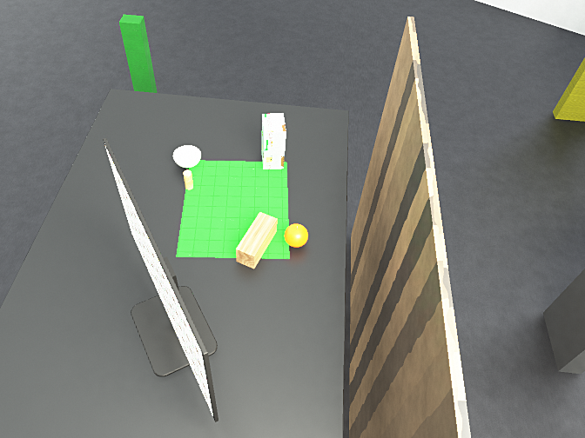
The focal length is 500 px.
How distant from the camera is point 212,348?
1.261 meters

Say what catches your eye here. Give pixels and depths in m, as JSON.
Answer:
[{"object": "block", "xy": [256, 240], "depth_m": 1.418}, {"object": "box", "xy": [273, 141], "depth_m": 1.585}, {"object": "bowl", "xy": [187, 155], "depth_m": 1.690}, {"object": "monitor", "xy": [154, 313], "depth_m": 1.310}]

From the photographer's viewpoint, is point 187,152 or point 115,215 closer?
point 115,215

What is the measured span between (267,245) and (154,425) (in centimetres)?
57.6

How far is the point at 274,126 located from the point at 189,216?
0.388m

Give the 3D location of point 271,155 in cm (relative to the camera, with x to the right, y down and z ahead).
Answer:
(-7.0, -20.8, 163.1)

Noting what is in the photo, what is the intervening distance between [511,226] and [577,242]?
317 millimetres

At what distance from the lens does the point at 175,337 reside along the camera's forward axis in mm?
1272

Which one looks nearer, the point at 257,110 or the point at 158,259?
the point at 158,259

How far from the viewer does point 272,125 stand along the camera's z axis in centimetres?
157.4

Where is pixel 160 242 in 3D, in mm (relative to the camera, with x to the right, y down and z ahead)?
(-390, 70, 1465)

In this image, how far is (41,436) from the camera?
1.109 m

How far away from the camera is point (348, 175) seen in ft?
9.072

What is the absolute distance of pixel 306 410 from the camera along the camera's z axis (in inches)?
46.91

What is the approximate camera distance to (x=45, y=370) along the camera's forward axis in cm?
120.3

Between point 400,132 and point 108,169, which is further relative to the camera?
point 108,169

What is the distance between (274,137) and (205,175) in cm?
26.8

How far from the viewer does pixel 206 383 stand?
93.5 centimetres
